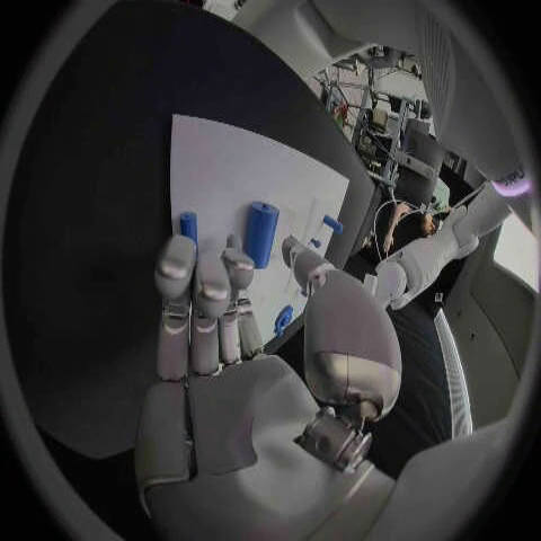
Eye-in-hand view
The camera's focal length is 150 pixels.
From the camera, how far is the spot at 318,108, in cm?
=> 15.0 cm, roughly.
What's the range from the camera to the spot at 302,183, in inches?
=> The depth is 7.7 in.
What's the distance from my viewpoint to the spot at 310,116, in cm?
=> About 14.9 cm.
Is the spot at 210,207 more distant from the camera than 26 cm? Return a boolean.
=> false
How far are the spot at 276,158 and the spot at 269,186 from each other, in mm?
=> Roughly 27 mm.
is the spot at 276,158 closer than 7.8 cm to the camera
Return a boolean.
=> false
